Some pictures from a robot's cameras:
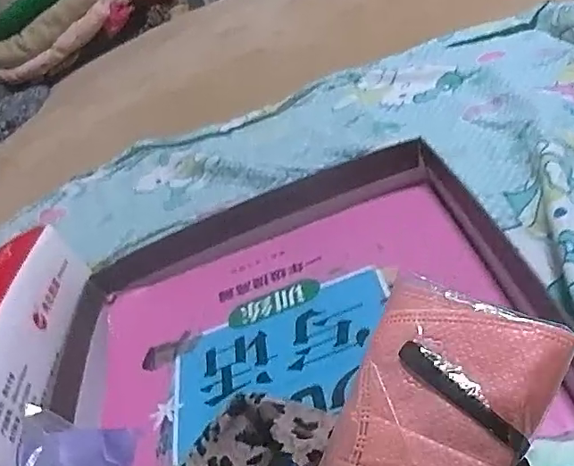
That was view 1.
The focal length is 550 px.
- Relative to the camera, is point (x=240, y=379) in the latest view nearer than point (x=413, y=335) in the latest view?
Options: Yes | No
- No
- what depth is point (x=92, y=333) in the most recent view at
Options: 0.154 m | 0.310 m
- 0.310 m
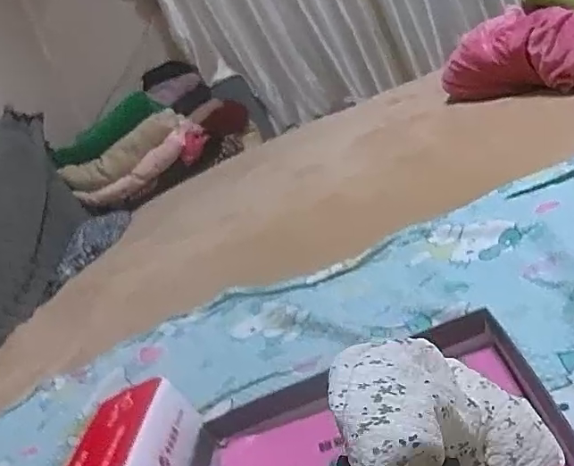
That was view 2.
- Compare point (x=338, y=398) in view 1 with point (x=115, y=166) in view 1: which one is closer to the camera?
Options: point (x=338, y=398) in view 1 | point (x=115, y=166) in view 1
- point (x=338, y=398) in view 1
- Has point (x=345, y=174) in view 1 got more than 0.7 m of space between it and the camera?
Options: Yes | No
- No
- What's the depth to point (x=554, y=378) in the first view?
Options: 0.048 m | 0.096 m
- 0.096 m
